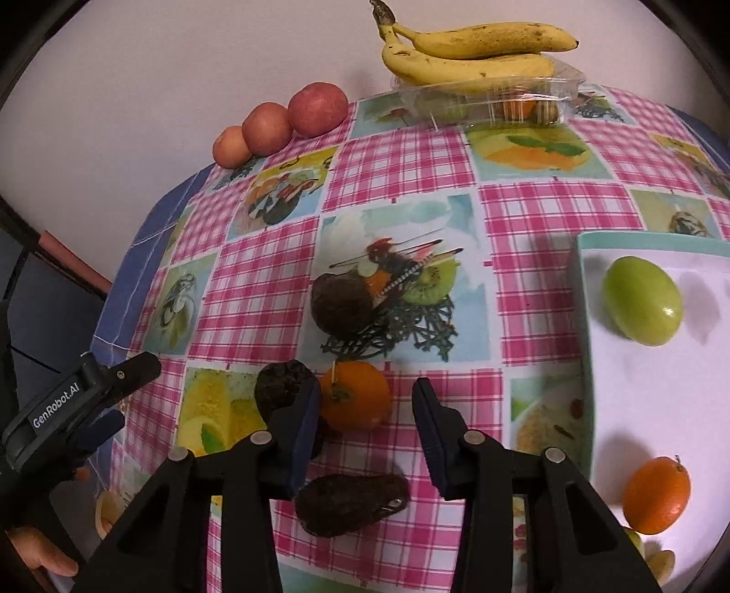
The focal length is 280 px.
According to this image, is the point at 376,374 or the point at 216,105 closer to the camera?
the point at 376,374

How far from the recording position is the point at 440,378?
0.446 feet

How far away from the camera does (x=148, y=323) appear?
0.277m

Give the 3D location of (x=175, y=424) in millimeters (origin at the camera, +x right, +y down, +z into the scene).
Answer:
(-164, 97, 191)

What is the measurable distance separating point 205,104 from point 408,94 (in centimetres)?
38.0

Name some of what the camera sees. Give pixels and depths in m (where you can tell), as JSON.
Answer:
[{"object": "white tray", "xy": [589, 329], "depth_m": 0.089}, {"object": "small orange", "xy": [355, 396], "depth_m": 0.118}, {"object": "green fruit", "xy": [642, 307]}]

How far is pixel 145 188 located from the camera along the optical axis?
488 mm

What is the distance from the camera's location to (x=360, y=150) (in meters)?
0.244

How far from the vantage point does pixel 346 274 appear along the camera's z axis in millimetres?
185

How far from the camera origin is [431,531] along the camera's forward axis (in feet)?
0.338

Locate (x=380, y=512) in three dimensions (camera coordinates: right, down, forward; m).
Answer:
(0.007, 0.087, 0.100)

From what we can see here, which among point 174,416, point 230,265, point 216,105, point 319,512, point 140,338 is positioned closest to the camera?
point 319,512

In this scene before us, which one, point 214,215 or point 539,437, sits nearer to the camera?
point 539,437

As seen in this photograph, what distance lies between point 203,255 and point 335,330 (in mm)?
217

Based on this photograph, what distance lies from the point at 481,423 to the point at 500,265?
89 millimetres

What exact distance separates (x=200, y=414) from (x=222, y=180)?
1.138 feet

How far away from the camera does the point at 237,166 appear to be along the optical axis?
35.7 centimetres

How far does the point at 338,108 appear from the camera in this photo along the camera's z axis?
27.2 centimetres
